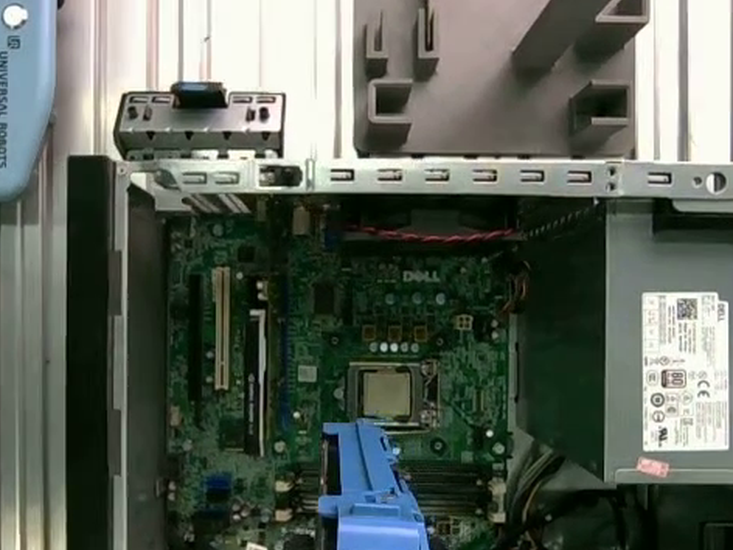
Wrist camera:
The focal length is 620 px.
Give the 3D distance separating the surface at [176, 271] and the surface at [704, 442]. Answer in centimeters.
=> 33.9
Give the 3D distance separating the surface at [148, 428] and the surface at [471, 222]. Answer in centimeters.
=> 22.4
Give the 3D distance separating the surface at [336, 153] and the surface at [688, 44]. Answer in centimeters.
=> 27.7
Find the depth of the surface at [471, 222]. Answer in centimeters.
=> 30.4
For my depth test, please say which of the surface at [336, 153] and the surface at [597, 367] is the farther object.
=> surface at [336, 153]
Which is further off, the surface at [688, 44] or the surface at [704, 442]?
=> surface at [688, 44]
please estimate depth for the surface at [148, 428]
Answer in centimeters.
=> 36.0
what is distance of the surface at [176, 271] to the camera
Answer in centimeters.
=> 43.3
